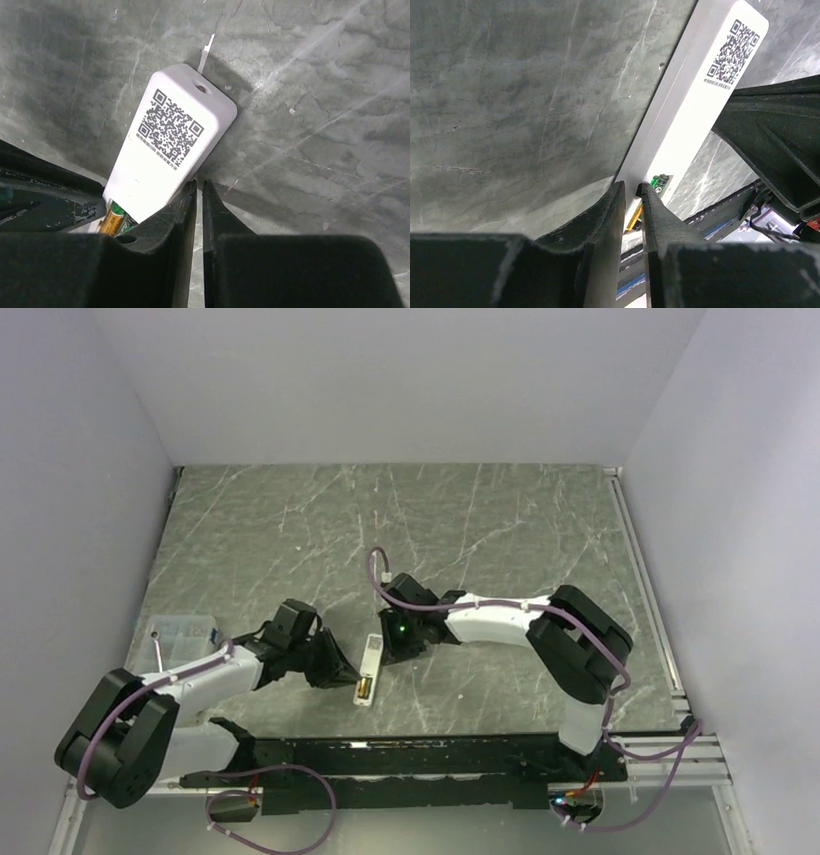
Is the fingertip distance to the remote at (706, 84) shorter than 0.05 meters? no
